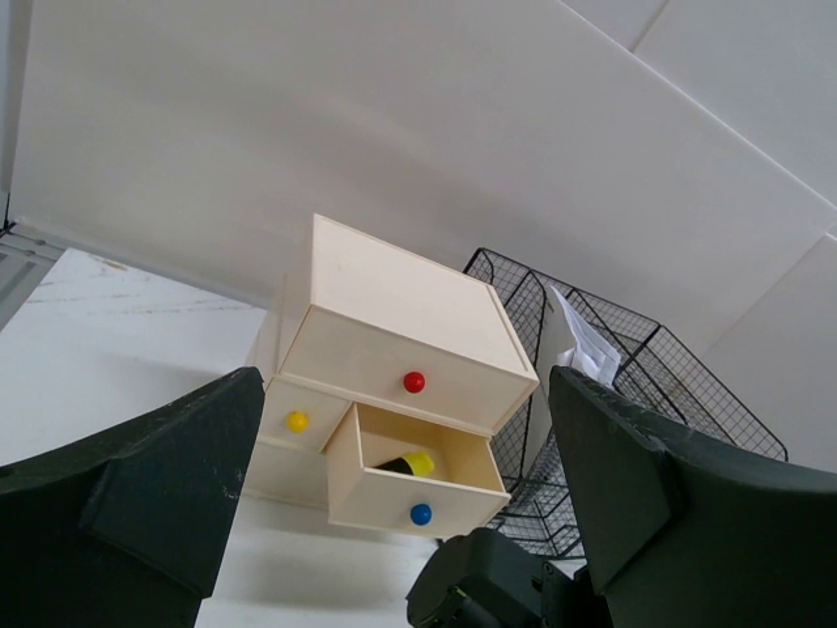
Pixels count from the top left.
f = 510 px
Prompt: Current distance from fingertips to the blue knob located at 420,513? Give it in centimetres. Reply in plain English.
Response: The Euclidean distance from the gripper fingertips to the blue knob located at 420,513 is 33.0 cm.

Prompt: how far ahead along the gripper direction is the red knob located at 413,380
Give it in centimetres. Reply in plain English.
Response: The red knob located at 413,380 lies ahead of the gripper tips, along the gripper axis, by 16.0 cm.

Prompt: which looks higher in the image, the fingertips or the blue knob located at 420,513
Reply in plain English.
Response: In the image, the fingertips appear higher than the blue knob located at 420,513.

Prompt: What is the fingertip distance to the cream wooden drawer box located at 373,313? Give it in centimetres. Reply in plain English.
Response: Right now, the cream wooden drawer box located at 373,313 is 28.5 cm from the gripper tips.

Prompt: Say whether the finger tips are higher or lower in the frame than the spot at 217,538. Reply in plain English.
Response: The finger tips are higher in the frame.

